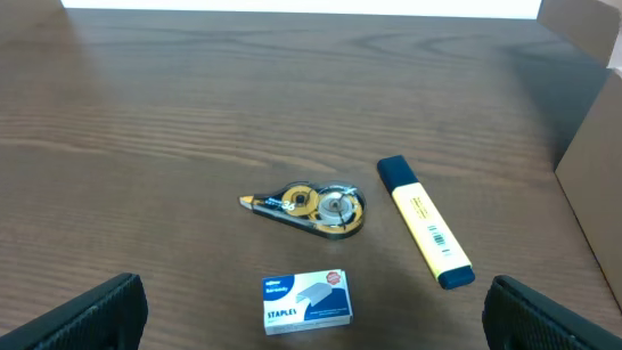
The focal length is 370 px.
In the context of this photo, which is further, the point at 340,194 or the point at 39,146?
the point at 39,146

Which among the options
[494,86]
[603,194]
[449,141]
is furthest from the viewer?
[494,86]

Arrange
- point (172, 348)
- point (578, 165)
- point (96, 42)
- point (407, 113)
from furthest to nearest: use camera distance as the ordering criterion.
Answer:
point (96, 42), point (407, 113), point (578, 165), point (172, 348)

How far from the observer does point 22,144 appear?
0.364 m

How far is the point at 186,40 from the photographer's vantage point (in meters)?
0.519

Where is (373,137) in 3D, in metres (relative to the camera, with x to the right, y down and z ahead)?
(0.060, -0.036, 0.354)

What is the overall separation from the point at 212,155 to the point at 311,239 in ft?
0.437

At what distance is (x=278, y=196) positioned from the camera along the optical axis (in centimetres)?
29.0

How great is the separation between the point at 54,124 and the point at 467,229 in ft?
1.357

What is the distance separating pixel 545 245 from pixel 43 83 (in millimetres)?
554

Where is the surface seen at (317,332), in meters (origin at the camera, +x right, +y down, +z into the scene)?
(0.004, 0.095, 0.226)

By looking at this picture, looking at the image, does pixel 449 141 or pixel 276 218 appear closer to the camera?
pixel 276 218

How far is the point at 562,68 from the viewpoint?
434 millimetres

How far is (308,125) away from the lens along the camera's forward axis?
1.217ft

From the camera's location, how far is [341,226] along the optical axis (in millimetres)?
272

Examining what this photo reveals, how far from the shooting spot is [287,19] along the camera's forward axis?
55.6cm

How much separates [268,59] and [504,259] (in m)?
0.352

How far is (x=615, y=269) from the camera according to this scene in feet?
0.778

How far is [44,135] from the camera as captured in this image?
37.4 cm

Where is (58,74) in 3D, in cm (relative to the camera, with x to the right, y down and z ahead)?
(-32.1, -12.7, 46.3)

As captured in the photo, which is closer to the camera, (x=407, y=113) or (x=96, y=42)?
(x=407, y=113)

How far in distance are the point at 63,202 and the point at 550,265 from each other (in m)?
0.378

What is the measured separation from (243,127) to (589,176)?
0.969 ft
